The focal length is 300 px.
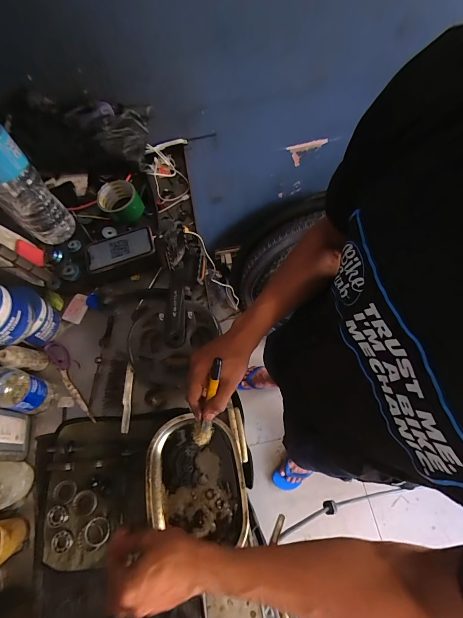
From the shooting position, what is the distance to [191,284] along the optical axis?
654 mm

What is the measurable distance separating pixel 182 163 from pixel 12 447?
0.790 meters

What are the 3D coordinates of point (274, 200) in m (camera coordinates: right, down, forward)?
(0.163, -0.408, 1.130)

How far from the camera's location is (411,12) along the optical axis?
746 millimetres

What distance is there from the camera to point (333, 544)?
0.345m

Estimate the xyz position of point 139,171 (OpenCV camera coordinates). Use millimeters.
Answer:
(-224, -334, 724)

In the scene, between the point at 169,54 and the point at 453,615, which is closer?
the point at 453,615

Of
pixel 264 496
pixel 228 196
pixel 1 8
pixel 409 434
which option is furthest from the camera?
pixel 264 496

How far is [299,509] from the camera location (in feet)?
4.017

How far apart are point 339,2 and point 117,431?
99.2 centimetres

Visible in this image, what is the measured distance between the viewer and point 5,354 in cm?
51.1

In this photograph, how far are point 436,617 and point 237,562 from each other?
7.42 inches

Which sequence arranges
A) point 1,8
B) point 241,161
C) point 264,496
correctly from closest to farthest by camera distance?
point 1,8 < point 241,161 < point 264,496

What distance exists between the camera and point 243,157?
0.966 m

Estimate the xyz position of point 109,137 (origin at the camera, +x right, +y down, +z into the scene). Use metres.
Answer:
(-0.270, -0.379, 0.663)

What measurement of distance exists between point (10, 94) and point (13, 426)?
72.5 cm

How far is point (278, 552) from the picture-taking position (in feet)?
1.121

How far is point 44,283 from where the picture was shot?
621 mm

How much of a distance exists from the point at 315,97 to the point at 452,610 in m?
1.059

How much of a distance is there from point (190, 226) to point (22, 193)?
13.64 inches

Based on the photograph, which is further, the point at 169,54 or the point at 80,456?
the point at 169,54

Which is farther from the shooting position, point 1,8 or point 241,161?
point 241,161

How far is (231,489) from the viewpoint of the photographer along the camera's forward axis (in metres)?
0.496
